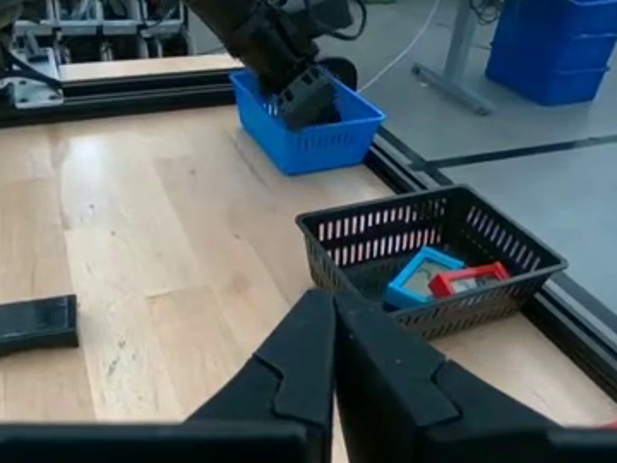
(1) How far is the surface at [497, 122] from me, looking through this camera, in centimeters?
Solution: 279.5
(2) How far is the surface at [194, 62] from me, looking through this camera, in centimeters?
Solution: 75.0
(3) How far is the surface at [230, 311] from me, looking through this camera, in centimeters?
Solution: 38.5
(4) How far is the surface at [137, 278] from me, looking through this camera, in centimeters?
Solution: 40.3
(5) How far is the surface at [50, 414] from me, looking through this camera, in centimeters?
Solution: 30.3
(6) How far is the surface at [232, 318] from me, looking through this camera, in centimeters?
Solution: 38.0
